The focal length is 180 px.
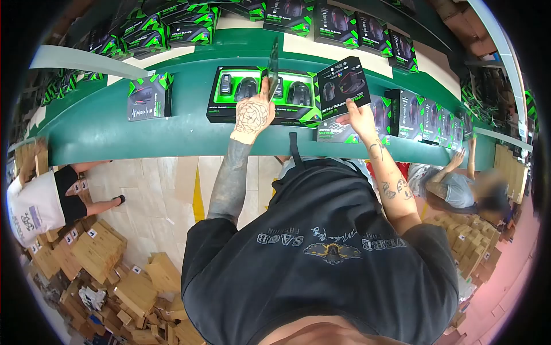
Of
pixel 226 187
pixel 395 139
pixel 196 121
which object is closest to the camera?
pixel 226 187

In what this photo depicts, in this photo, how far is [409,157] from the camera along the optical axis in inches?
26.75

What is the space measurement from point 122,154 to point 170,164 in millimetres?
764

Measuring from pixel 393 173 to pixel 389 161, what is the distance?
0.030m

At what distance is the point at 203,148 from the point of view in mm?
557

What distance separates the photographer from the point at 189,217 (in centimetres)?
137.7

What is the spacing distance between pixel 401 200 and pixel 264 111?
37.0 centimetres

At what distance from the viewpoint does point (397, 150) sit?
64.9 cm

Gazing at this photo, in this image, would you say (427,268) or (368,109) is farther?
(368,109)

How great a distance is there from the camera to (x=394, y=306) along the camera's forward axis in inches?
5.02

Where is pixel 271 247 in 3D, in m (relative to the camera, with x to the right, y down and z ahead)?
(-0.009, 0.101, 0.239)

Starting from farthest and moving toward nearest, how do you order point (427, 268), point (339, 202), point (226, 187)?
point (226, 187) > point (339, 202) > point (427, 268)

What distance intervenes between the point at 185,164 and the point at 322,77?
1178mm

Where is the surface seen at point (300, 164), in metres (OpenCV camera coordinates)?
(0.072, -0.038, 0.533)

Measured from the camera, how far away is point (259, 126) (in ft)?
1.231

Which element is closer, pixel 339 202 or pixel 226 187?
pixel 339 202

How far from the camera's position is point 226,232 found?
0.316 metres

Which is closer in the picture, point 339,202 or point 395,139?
point 339,202

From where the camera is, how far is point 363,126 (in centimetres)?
35.9

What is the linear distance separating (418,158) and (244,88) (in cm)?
89.8

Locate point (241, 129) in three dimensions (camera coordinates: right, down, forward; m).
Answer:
(-0.078, -0.104, 0.373)

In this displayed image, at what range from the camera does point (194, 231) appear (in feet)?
1.127

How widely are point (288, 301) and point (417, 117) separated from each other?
728 millimetres
